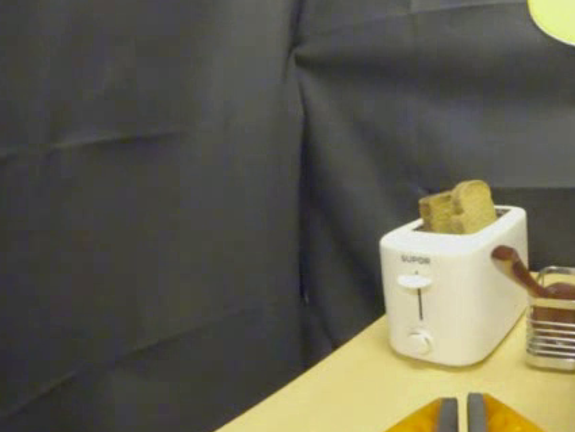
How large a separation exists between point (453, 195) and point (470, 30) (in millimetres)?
442

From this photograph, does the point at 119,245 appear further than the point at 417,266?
Yes

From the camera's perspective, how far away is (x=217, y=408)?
2.621ft

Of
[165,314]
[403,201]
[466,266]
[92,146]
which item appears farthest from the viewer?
[403,201]

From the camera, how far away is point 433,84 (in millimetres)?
771

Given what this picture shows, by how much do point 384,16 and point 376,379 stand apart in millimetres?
771

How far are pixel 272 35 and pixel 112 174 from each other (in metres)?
0.481

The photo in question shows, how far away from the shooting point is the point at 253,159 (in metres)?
0.875

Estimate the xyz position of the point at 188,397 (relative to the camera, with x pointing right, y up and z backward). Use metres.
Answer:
(-0.221, -0.379, -0.758)

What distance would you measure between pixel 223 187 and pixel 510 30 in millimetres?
635

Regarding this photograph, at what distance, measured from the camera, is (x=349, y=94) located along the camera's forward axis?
0.881 metres

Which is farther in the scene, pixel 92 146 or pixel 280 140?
pixel 280 140

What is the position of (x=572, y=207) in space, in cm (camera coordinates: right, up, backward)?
(49.7, 1.5, -63.9)

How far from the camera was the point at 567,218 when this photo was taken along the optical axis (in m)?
0.647

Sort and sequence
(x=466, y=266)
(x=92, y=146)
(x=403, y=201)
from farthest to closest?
(x=403, y=201), (x=92, y=146), (x=466, y=266)

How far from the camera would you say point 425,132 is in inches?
31.54

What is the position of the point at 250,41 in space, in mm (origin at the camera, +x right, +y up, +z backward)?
(-103, 400, -841)

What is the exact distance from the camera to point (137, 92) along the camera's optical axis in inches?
27.01

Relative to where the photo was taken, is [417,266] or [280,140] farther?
[280,140]

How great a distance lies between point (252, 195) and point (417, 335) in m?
0.500

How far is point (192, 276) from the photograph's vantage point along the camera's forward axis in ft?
2.564

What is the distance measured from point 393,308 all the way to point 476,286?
0.111 m

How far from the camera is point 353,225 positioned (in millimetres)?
923
